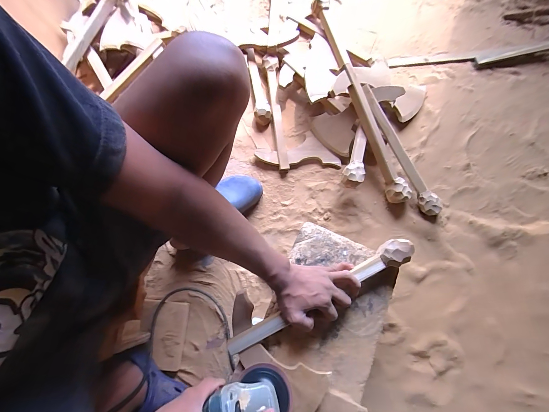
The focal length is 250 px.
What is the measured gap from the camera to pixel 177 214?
292mm

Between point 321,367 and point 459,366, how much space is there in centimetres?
37.4

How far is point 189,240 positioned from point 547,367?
83.8 cm

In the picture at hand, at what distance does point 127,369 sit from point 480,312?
0.811 meters

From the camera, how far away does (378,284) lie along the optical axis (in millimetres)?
491

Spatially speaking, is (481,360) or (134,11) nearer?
(481,360)

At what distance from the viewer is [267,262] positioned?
396mm

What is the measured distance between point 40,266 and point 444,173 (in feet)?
2.803

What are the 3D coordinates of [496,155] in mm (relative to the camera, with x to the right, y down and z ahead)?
(612, -138, 695)

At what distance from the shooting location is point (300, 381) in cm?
42.8

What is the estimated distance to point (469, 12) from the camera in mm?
817

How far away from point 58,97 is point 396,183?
2.164 ft

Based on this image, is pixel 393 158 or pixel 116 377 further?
pixel 393 158

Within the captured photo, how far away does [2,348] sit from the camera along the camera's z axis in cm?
23.2

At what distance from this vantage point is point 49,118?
0.604 ft

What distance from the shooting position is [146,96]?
0.918 ft

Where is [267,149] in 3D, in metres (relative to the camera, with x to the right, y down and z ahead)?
(-0.019, -0.161, 0.719)

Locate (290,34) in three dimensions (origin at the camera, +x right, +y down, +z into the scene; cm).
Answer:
(5.4, -58.2, 85.7)

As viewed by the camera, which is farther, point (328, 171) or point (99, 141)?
point (328, 171)

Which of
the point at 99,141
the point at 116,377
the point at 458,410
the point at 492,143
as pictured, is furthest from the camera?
the point at 492,143

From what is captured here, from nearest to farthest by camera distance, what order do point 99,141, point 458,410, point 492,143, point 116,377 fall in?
point 99,141 < point 116,377 < point 458,410 < point 492,143

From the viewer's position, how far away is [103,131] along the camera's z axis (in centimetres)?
21.4

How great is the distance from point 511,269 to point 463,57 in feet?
2.025
